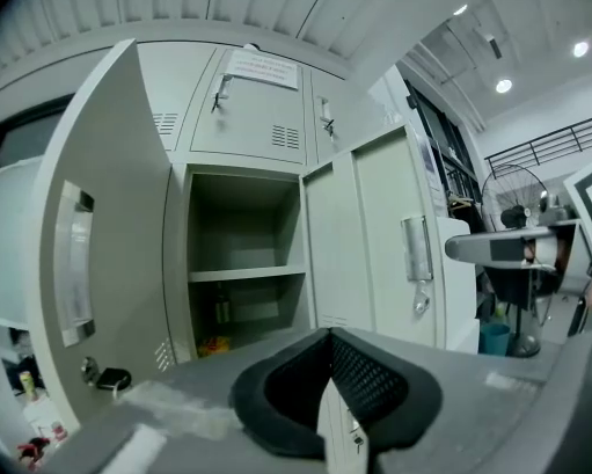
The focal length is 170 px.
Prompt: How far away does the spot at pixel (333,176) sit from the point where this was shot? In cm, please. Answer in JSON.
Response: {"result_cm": 33.0}

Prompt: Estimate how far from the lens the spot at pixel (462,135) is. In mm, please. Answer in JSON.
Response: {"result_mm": 3267}

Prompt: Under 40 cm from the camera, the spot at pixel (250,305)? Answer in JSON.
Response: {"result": false}

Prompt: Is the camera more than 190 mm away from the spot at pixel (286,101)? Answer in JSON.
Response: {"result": true}

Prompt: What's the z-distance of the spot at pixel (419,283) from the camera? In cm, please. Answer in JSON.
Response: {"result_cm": 19.9}

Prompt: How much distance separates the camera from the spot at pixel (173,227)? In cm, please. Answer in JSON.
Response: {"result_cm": 29.2}

